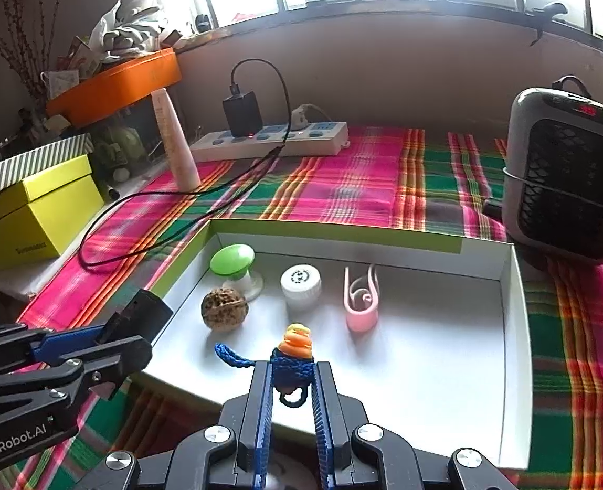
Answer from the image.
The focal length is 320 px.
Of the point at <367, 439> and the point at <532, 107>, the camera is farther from the point at <532, 107>.
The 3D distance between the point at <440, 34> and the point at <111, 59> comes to 52.4 centimeters.
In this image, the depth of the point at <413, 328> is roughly 19.0 centimeters.
